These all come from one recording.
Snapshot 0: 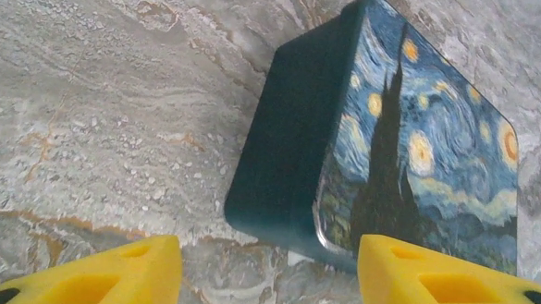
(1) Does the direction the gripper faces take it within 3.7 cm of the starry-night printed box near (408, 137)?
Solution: No.
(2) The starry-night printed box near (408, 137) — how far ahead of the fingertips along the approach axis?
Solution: 8.9 cm.
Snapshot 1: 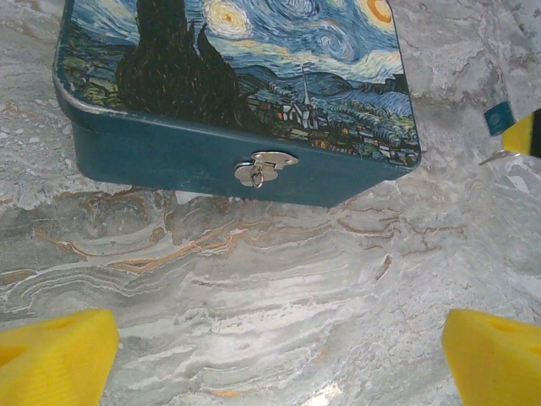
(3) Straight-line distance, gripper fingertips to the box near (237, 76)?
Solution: 10.4 cm.
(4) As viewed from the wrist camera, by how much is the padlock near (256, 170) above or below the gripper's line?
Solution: Up 1.5 cm.
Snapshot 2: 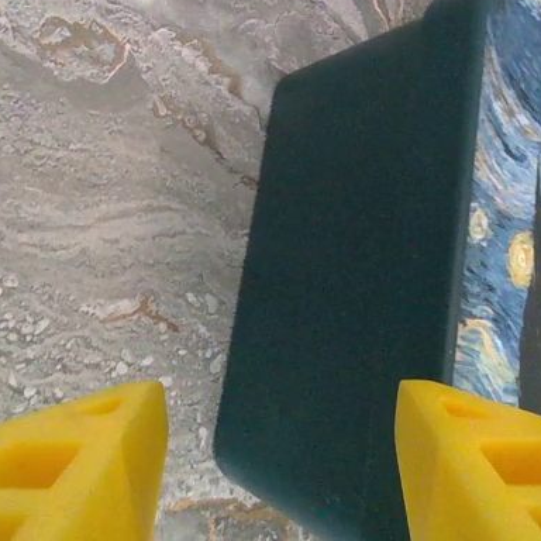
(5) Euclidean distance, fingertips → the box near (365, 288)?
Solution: 3.4 cm.
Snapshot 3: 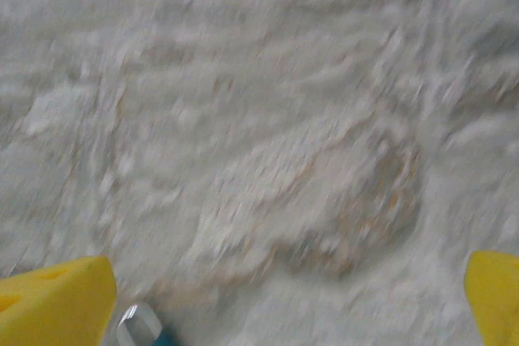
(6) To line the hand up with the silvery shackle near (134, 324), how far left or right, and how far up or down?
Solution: Left 9.0 cm and down 11.5 cm.
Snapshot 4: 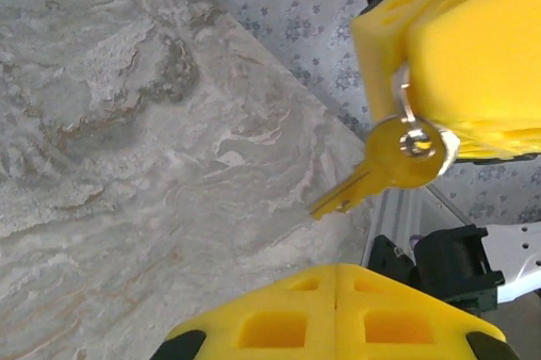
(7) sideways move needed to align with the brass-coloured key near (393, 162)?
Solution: Right 1.3 cm.
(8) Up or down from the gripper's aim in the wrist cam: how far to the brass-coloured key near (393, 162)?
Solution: Up 2.6 cm.
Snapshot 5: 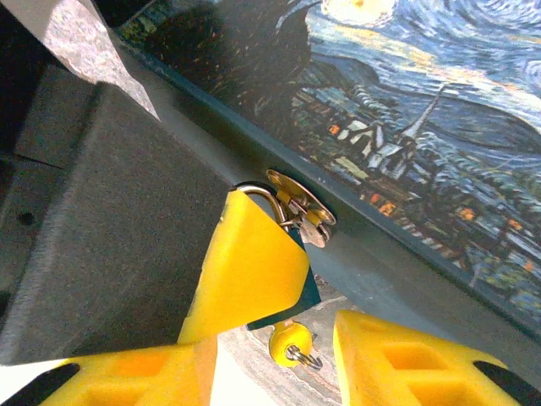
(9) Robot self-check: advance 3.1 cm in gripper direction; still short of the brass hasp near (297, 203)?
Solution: No.
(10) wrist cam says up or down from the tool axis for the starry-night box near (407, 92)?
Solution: Up.
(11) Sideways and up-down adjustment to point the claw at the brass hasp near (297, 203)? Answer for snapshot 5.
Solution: Right 0.6 cm and up 3.2 cm.
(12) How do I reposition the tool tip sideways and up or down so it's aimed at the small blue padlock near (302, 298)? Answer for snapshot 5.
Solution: Right 0.8 cm and up 0.4 cm.
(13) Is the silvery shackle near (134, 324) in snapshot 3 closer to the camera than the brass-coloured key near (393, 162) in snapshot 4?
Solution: No.
